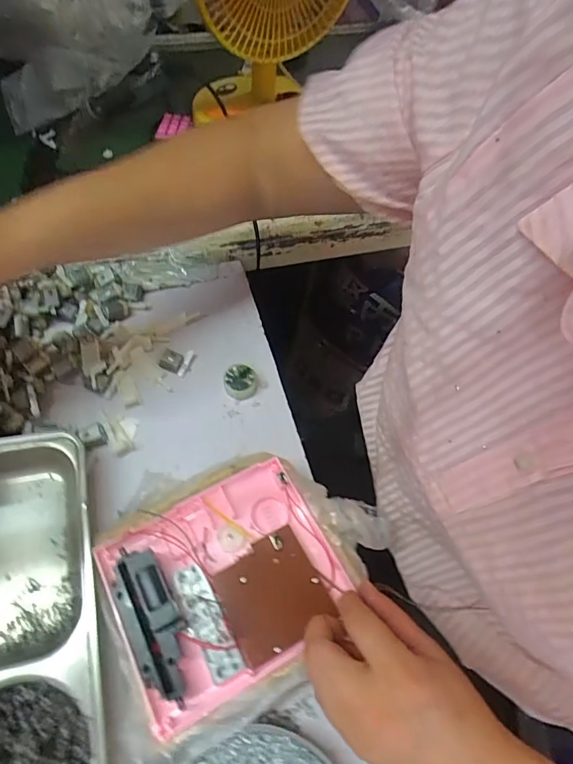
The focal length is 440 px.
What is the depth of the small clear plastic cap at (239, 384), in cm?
45.5
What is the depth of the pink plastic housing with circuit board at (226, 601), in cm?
32.5
